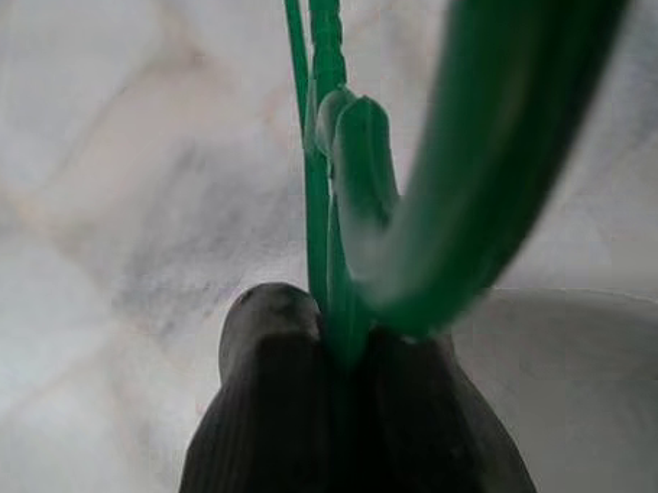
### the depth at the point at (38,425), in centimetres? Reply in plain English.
Around 62.1 cm.

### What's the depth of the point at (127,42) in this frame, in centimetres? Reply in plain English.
The camera is 59.9 cm from the point at (127,42).

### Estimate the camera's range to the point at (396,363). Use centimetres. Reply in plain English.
About 7.4 cm from the camera.

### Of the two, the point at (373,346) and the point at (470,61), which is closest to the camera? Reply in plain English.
Closer: the point at (373,346)

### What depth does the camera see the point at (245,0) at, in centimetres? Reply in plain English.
59.9 cm.

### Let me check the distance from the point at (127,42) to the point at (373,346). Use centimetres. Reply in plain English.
The distance is about 60.4 cm.

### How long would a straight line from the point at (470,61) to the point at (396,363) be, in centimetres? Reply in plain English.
About 8.3 cm, straight-line.

